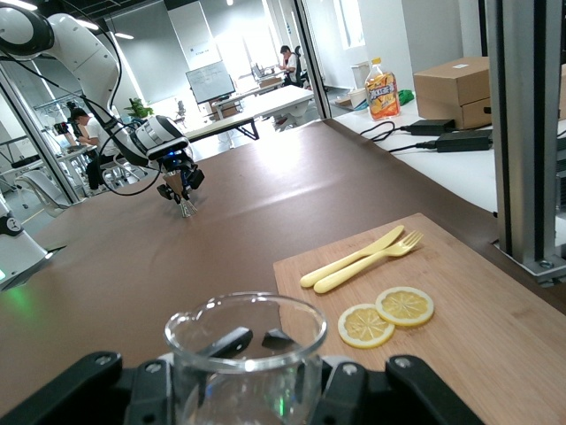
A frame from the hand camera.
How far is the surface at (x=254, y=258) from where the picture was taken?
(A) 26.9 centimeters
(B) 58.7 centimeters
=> (B) 58.7 centimeters
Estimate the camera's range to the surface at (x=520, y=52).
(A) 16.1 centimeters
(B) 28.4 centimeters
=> (B) 28.4 centimeters
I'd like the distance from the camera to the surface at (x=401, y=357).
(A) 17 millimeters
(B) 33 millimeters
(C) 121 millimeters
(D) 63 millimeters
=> (C) 121 millimeters
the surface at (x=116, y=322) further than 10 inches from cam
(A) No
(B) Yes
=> (B) Yes
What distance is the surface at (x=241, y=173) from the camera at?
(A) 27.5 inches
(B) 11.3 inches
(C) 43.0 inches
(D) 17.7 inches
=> (C) 43.0 inches
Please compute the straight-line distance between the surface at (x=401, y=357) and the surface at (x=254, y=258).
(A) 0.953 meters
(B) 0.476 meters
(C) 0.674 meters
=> (B) 0.476 meters
